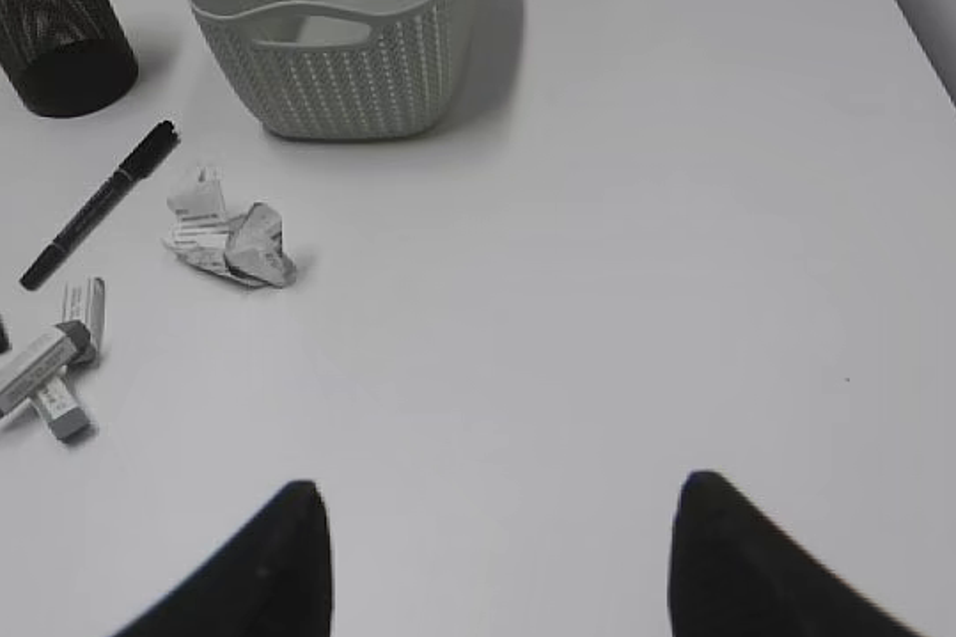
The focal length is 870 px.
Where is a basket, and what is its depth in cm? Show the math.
Pixel: (329, 52)
Edge pixels: (213, 54), (465, 54)
Size in the image = 465 − 213 = 252 px
Real size ≈ 14.2 cm
Distance from the camera = focal length × real size / size in the image = 870 × 14.2 / 252 = 49.0 cm
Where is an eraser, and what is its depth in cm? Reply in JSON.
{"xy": [38, 362], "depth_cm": 41.7}
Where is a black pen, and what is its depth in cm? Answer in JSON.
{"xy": [160, 141], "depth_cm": 54.1}
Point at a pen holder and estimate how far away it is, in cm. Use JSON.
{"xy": [45, 20], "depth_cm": 52.6}
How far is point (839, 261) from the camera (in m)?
0.450
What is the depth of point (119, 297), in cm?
47.1
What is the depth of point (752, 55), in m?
0.558
